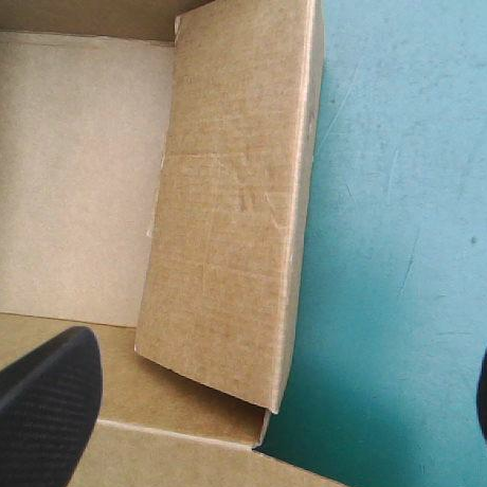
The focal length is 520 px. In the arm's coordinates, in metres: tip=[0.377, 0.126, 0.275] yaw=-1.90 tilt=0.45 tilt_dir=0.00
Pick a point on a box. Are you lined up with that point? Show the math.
Box: pixel (90, 185)
Spot straight below the gripper: (333, 304)
Error right in the image ≈ -0.150 m
Error up in the image ≈ 0.069 m
Image right, in the arm's axes = (cos(yaw), sin(yaw)) = (cos(-1.90), sin(-1.90)) = (-0.323, -0.946)
Image up, in the arm's axes = (-sin(yaw), cos(yaw)) = (0.946, -0.323)
Move = error right · image right + error up · image up = -0.150 · (-0.323, -0.946) + 0.069 · (0.946, -0.323) = (0.114, 0.120) m
New position = tip + move = (0.377, 0.126) + (0.114, 0.120) = (0.491, 0.246) m
Length of the move = √(0.114² + 0.120²) = 0.166 m
Lined up (within 0.02 m)? 0.166 ≥ 0.02, so no
